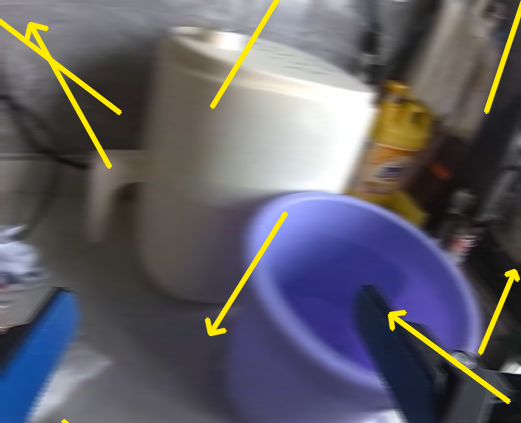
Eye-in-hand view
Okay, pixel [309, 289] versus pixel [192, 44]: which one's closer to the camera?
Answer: pixel [192, 44]
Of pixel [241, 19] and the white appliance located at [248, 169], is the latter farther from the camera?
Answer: No.
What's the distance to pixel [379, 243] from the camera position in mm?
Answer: 322
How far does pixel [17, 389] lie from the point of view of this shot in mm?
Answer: 60
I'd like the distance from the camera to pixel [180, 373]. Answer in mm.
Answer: 298
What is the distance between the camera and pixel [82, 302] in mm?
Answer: 319
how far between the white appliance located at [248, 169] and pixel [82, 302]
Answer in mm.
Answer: 220
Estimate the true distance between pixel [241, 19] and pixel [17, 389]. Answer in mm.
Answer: 464
